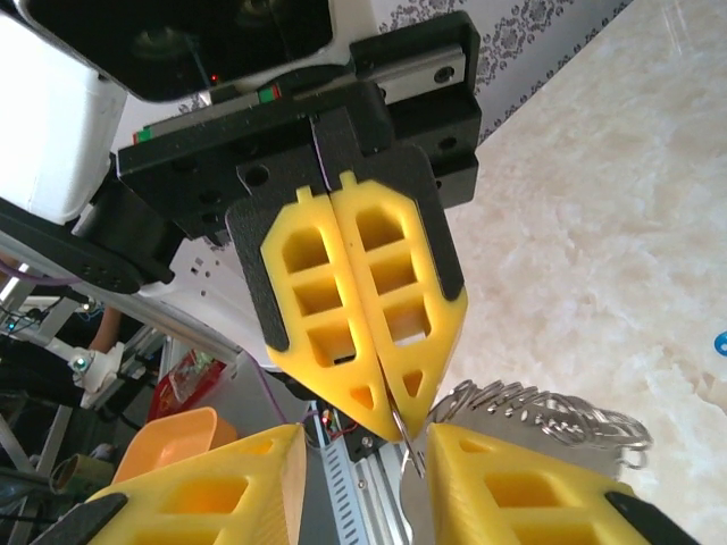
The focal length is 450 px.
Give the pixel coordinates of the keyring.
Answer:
[545, 409]

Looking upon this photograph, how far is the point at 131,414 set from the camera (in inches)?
96.65

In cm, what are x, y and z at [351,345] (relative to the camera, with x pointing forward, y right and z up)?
(11.7, -0.3, -1.8)

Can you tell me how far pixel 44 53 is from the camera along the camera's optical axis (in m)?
0.195

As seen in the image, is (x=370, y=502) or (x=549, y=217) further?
(x=549, y=217)

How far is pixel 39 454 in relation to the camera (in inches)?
127.41

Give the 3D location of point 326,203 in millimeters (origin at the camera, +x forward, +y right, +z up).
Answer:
(109, -9, 18)

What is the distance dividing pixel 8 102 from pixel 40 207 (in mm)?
98

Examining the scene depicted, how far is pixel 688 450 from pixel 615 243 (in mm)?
224

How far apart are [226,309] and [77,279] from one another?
0.426 ft

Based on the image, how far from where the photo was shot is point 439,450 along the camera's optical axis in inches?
3.18

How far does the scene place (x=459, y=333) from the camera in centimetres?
11.1

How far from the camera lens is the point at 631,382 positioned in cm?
40.6

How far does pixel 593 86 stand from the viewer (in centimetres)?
64.5

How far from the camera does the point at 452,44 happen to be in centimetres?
12.4

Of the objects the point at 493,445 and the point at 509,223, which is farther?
the point at 509,223

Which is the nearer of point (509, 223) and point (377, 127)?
point (377, 127)

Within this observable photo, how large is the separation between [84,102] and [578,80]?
0.684 metres
